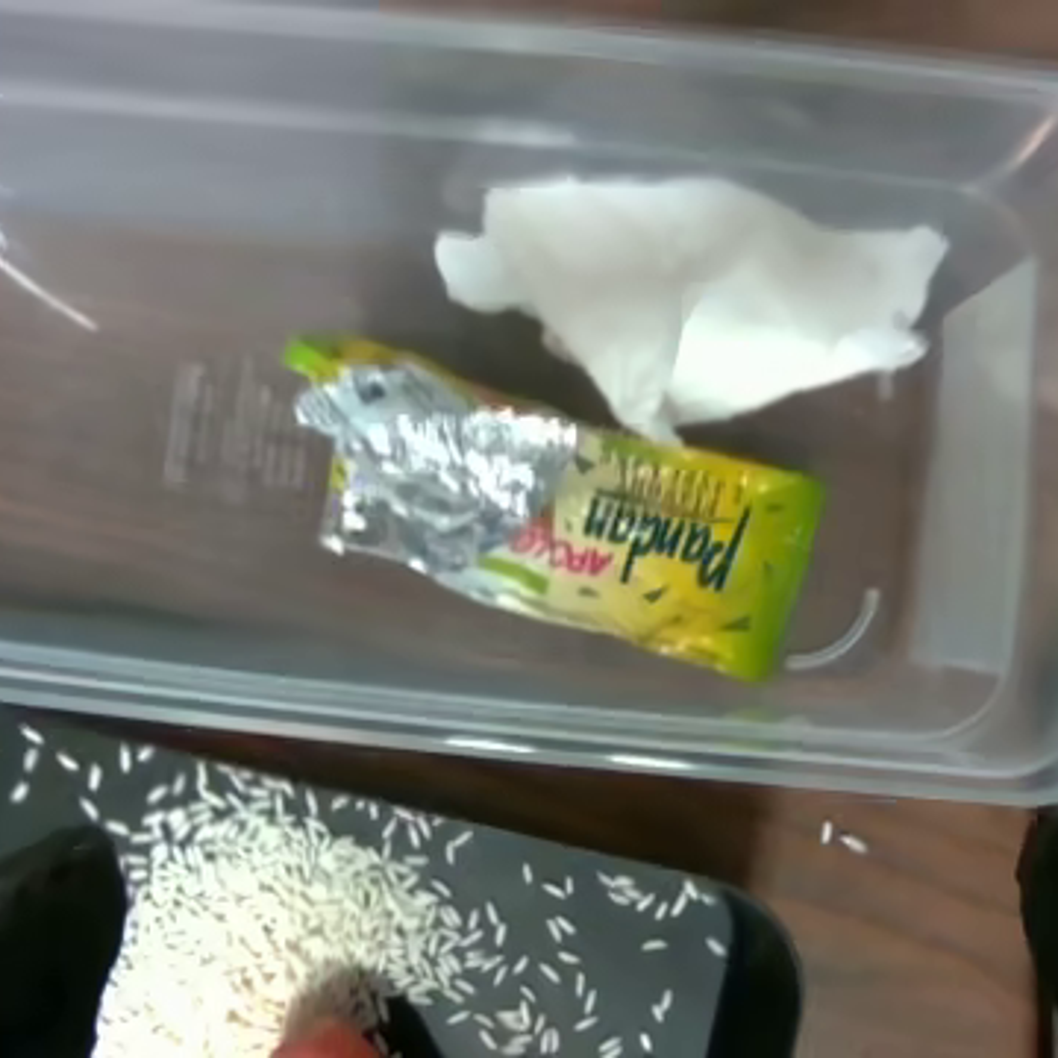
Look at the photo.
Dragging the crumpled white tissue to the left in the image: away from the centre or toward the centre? Toward the centre.
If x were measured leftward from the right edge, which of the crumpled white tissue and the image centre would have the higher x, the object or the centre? The centre.
